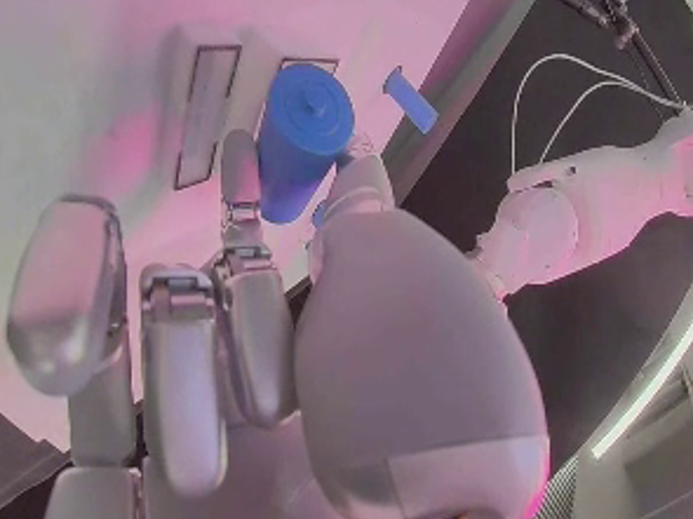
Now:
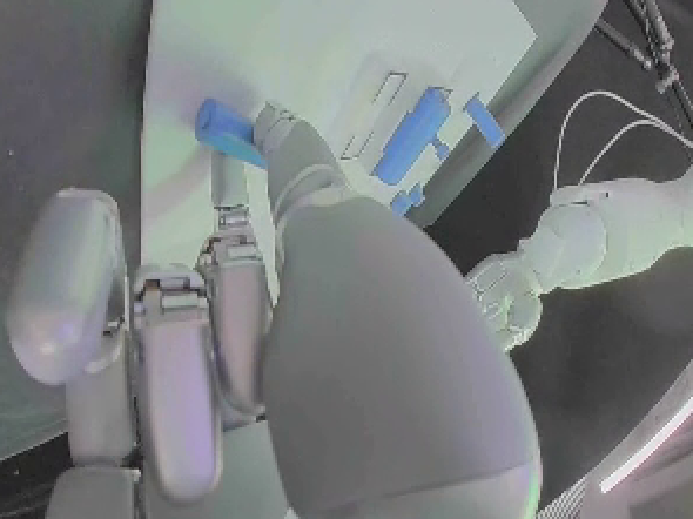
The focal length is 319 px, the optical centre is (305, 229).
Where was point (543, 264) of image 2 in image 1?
[504, 262]
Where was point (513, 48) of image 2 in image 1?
[445, 10]
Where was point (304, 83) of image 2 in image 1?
[54, 99]
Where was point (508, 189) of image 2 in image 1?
[463, 178]
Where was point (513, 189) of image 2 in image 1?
[468, 177]
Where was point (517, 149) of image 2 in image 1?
[469, 134]
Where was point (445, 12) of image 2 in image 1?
out of view
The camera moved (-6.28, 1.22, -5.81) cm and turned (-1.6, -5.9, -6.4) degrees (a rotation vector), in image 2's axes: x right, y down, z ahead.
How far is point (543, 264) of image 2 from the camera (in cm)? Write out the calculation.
Same point in image 1: (504, 262)
Lens distortion: too large to triangulate
Estimated depth ≈ 35.5 cm
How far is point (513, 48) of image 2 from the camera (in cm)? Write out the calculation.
Same point in image 1: (445, 10)
Lens distortion: too large to triangulate
Estimated depth ≈ 26.4 cm
